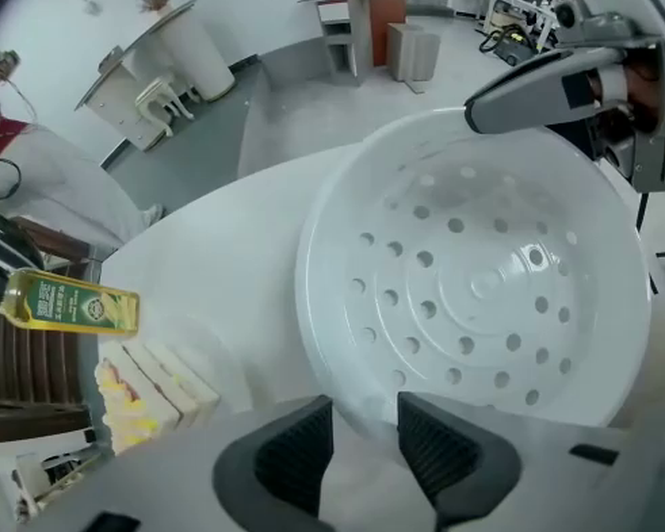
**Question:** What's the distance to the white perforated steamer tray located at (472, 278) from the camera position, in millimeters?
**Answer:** 117 millimeters

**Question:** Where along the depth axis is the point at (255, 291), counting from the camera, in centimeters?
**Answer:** 15.8 centimeters

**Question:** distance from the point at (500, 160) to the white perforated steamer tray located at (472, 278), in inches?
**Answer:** 3.9 inches

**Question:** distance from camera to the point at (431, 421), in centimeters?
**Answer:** 5.7 centimeters

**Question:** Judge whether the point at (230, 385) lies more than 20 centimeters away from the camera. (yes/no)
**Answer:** no

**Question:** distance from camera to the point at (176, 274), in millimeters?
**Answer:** 184 millimeters

